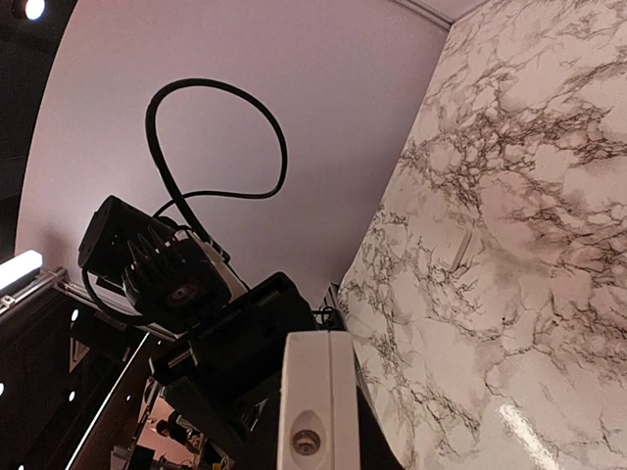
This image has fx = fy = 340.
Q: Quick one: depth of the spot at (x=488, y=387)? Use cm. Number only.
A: 25.0
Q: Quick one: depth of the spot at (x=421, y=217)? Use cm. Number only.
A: 51.2
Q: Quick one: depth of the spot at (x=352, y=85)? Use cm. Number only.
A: 72.8
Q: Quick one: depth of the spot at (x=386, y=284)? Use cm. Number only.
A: 54.7
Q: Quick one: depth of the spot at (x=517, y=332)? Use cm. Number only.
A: 24.5
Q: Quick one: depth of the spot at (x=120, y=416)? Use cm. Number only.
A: 391.6
